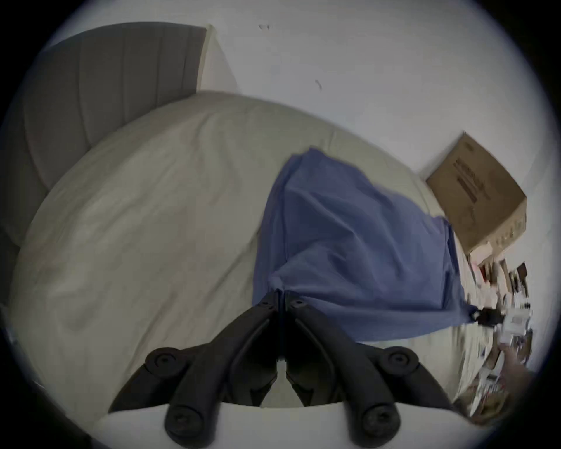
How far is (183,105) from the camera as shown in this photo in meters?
0.40

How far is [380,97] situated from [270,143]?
0.72 m

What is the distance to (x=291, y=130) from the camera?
44.6cm

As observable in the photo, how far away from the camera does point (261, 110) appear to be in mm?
504

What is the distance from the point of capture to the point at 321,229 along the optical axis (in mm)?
234

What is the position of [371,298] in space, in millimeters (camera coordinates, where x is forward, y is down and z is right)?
(197, 103, 128)

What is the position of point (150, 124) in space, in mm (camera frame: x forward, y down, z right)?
(292, -265, -339)

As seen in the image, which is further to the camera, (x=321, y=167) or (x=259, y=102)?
(x=259, y=102)

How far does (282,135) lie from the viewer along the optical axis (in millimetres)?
405

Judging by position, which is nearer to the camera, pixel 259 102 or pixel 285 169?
pixel 285 169

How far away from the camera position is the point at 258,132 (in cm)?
37.7

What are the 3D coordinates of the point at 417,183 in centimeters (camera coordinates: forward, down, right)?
(66.9, -22.1, 72.9)

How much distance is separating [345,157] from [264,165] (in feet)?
0.94

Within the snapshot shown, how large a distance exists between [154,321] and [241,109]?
1.974 ft

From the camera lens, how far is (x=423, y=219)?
400 mm

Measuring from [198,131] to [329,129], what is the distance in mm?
501

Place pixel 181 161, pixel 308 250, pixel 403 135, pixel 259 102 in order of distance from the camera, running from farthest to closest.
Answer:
pixel 403 135, pixel 259 102, pixel 181 161, pixel 308 250

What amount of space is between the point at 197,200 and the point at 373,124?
92.5cm

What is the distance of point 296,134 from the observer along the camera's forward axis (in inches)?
17.14

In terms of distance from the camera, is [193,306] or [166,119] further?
[166,119]

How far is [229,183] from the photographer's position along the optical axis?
0.792ft

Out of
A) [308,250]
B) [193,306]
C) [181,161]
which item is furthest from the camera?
[181,161]

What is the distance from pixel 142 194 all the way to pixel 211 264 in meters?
0.15
